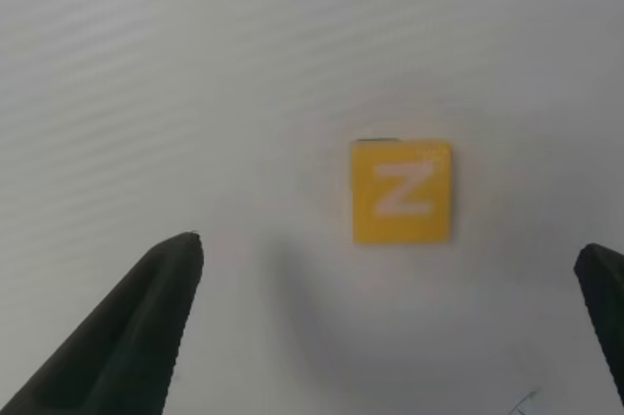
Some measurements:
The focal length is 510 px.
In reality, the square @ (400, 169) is 2.9 cm wide.
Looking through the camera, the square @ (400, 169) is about 14.9 cm away.
